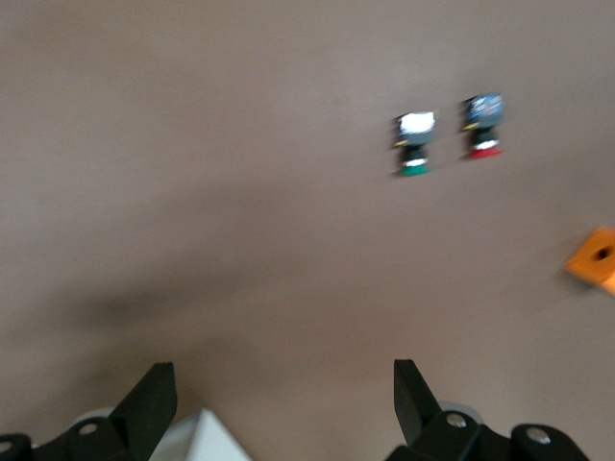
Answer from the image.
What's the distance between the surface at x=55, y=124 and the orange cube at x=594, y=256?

74.7 centimetres.

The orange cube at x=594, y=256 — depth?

51.8 centimetres.

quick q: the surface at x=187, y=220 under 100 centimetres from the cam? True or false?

True.

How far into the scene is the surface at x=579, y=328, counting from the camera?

58.0 centimetres.

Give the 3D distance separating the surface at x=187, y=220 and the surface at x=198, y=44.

22.5 centimetres.

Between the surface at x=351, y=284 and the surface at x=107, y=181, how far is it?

36.3 centimetres.

